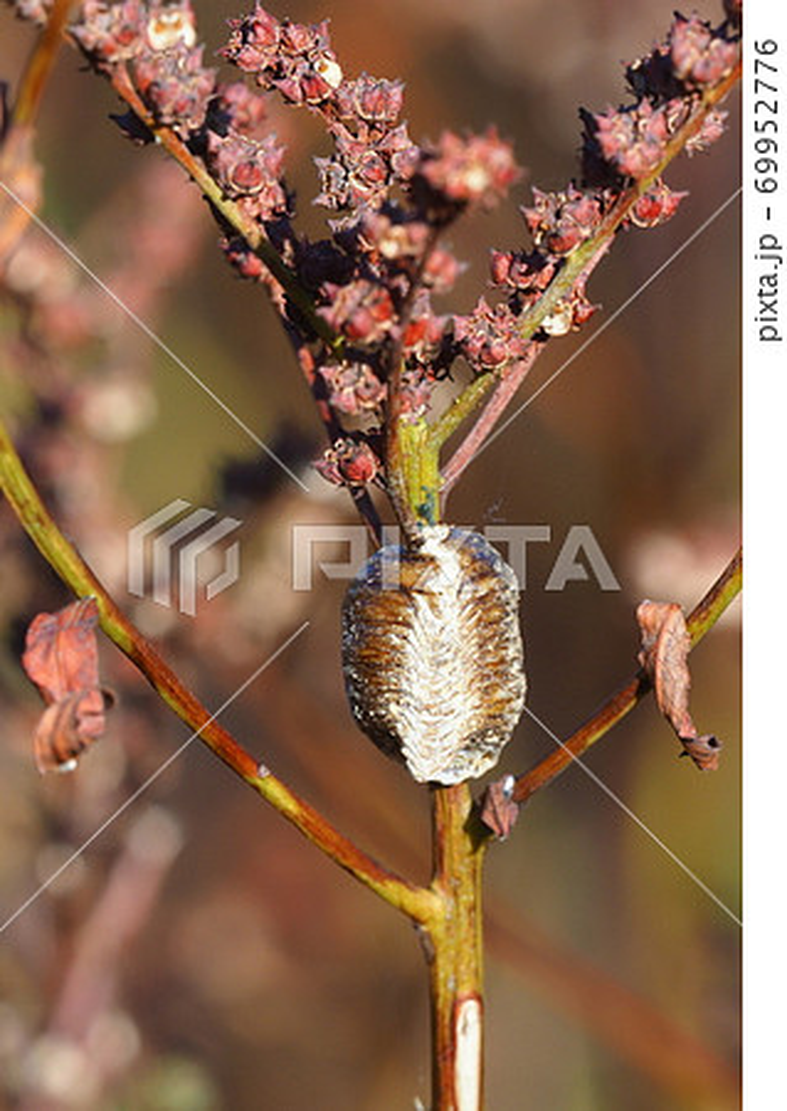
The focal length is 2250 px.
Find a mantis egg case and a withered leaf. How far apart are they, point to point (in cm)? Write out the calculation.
Mantis egg case: at (435, 653), depth ≈ 20.7 cm
Withered leaf: at (674, 677), depth ≈ 20.9 cm
Difference in the image plane ≈ 2.2 cm
Depth difference = 20.9 - 20.7 = 0.2 cm
Distance = √(difference in the image plane² + depth difference²) = √(2.2² + 0.2²) = 2.2 cm
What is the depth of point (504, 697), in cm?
21.0
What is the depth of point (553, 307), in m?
0.213
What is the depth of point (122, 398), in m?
0.306
